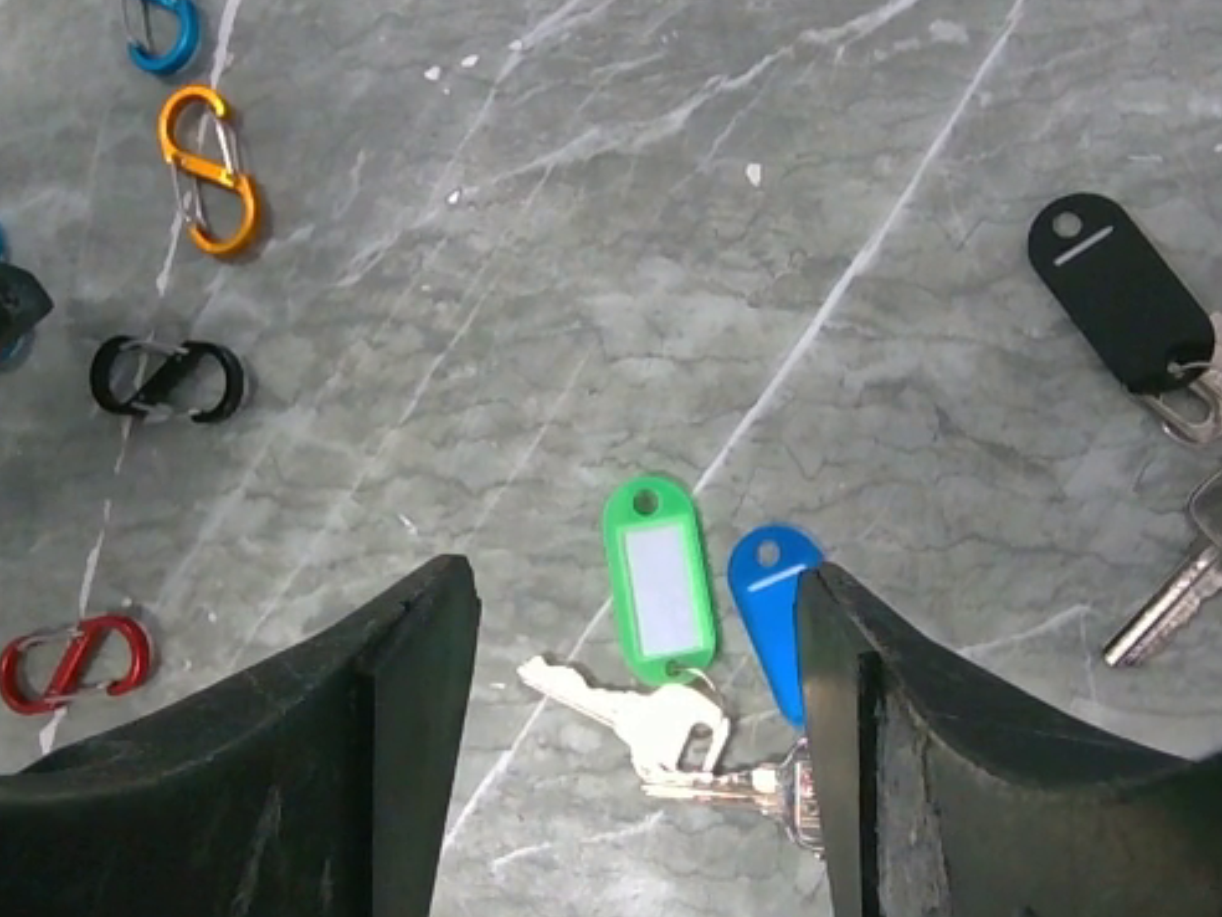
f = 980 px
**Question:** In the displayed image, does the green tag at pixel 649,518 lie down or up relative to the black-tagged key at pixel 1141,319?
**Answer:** down

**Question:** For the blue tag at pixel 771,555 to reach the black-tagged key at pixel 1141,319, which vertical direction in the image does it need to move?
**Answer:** up

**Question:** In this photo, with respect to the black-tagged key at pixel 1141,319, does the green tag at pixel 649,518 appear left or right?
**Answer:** left

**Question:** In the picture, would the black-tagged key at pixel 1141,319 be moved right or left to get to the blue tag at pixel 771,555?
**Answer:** left

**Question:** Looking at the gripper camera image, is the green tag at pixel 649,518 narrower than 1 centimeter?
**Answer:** no

